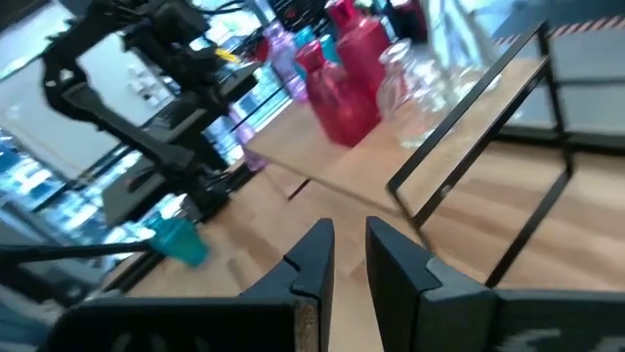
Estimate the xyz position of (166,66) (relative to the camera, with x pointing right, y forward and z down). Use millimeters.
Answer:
(-273, 565, -197)

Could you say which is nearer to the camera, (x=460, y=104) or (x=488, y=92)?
(x=460, y=104)

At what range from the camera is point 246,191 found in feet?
2.567

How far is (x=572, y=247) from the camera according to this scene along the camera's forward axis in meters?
0.295

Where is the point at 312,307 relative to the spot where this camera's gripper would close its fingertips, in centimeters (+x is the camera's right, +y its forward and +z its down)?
(-1.2, -6.0, 0.2)

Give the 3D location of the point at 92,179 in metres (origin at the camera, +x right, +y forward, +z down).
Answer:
(-2.106, 2.914, 0.027)

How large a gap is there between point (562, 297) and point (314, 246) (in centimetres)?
5.3

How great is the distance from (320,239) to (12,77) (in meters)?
3.476

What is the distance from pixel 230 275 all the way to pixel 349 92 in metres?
0.395

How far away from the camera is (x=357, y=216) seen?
0.493m

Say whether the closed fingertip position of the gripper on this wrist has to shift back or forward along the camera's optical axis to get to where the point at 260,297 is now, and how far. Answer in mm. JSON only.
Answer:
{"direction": "back", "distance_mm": 53}

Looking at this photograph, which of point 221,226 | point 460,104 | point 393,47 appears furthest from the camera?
point 221,226

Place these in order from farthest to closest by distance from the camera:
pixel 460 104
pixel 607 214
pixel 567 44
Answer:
pixel 567 44 → pixel 607 214 → pixel 460 104

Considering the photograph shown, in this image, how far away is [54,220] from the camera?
2.912m

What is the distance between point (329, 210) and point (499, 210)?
26.1cm

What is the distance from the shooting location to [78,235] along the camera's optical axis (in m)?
3.029

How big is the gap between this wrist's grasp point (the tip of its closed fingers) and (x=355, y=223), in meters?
0.382

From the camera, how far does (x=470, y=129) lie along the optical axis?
26.3cm

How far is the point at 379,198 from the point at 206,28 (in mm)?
460

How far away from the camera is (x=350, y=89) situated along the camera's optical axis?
1.110 feet

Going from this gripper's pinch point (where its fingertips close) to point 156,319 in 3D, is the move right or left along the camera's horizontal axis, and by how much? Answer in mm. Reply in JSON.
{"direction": "left", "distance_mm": 29}

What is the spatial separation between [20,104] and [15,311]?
200.1 cm

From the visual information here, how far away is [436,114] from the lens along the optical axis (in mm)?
263

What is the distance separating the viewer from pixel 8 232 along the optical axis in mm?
1461

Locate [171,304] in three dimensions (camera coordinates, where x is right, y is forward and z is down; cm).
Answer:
(-1.7, 3.5, 1.4)

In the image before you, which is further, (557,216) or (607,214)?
(557,216)
